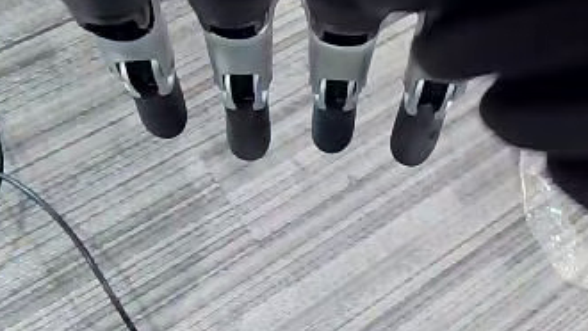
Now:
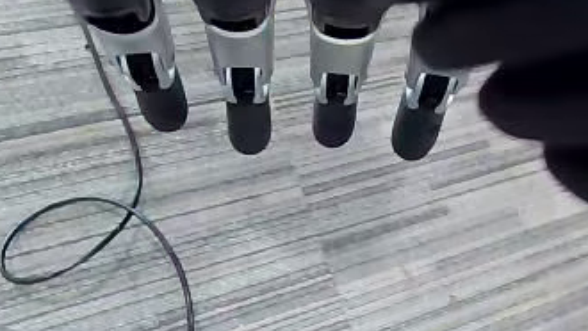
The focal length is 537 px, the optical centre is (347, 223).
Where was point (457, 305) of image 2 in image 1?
[357, 184]
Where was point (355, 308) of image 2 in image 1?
[250, 212]
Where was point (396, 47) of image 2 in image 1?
out of view
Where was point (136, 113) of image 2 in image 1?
out of view
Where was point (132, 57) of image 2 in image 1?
on the gripper
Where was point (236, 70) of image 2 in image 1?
on the gripper
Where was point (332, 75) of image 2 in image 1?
on the gripper
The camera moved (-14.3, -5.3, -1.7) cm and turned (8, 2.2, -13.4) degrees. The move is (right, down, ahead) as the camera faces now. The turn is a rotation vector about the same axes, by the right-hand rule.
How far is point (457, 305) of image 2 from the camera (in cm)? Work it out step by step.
In image 1: (357, 184)
Lens distortion: small
With the camera's turn undone = (357, 184) rotated by (-8, -2.2, 13.4) degrees = (337, 259)
Parallax in x = 337 - 457 = -120 px
Pixels from centre = 337 - 347 = -10 px
Depth = (focal length · move right - pixels from centre · move ahead) / parallax = (537 · (-14.3) - (-10) · (-1.7)) / (-120) = (-7679.1 - 17) / (-120) = -7696.1 / (-120) = 64.1 cm
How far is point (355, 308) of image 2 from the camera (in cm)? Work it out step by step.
In image 1: (250, 212)
Lens distortion: small
With the camera's turn undone = (250, 212) rotated by (-8, -2.2, 13.4) degrees = (225, 262)
Parallax in x = 225 - 355 = -130 px
Pixels from centre = 225 - 347 = -122 px
Depth = (focal length · move right - pixels from centre · move ahead) / parallax = (537 · (-14.3) - (-122) · (-1.7)) / (-130) = (-7679.1 - 207.4) / (-130) = -7886.5 / (-130) = 60.7 cm
